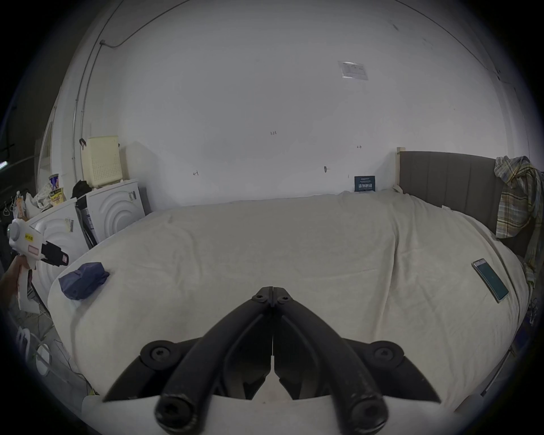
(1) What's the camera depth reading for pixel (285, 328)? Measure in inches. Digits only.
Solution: 2.7
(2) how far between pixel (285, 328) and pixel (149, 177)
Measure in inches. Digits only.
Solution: 67.3
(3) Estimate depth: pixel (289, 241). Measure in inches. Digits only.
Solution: 19.5
